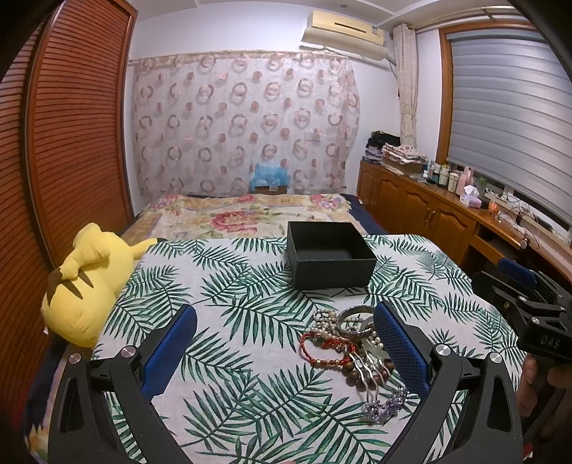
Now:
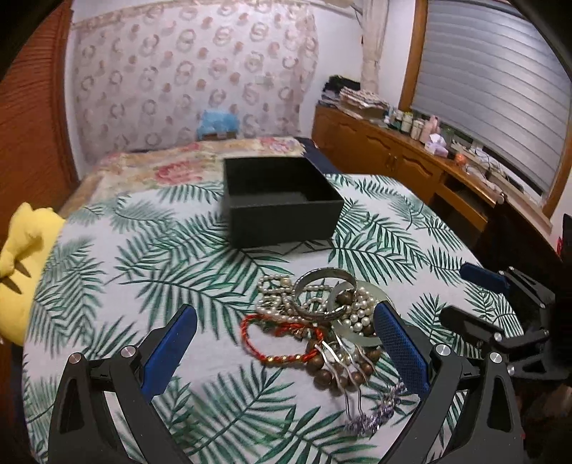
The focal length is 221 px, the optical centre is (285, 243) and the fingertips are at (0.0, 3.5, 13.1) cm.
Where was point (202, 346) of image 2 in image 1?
[271, 351]
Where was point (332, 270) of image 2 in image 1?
[365, 307]
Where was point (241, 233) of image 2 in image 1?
[301, 280]
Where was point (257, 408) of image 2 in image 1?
[304, 393]
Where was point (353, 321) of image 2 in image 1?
[377, 341]
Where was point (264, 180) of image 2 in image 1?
[318, 241]
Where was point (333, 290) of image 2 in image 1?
[365, 321]
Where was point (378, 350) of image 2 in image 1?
[394, 363]
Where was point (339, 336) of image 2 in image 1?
[367, 351]
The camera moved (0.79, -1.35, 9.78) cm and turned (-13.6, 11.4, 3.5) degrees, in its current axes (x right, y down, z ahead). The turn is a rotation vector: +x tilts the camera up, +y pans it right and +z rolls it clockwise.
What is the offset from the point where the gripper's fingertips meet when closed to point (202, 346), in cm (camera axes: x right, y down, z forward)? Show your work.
In image 1: (271, 351)
Lens distortion: large, but it mostly cancels out here
With the camera's turn undone = (271, 351) rotated by (13.6, -11.4, -3.5) degrees = (233, 296)
Disparity in y = 296 - 346 = -50 px
Pixels from centre = 296 - 243 = 53 px
Depth = (focal length · move down - pixels from centre · move ahead) / disparity = (221 · (-1.35) - 53 · 9.78) / (-50) = (-298.35 - 518.34) / (-50) = -816.69 / (-50) = 16.3 cm
Right of the camera ≈ -7.1 cm
Down from the camera ≈ 8.8 cm
Offset = (right, down, depth) - fingertips = (-7.1, 8.8, 16.3) - (0.0, 3.5, 13.1) = (-7.1, 5.3, 3.2) cm
Between the fingers? no
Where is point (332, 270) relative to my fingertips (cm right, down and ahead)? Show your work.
In image 1: (365, 307)
Lens distortion: too large to triangulate
Depth by eye ≈ 21.1 cm
Right of the camera = (x - centre x) · depth / focal length = (332 - 285) · 21.1 / 221 = 4.5 cm
Down from the camera = (y - centre y) · depth / focal length = (270 - 243) · 21.1 / 221 = 2.6 cm
Offset = (right, down, depth) - fingertips = (4.5, 2.6, 21.1) - (0.0, 3.5, 13.1) = (4.5, -0.9, 8.0) cm
Between the fingers? no
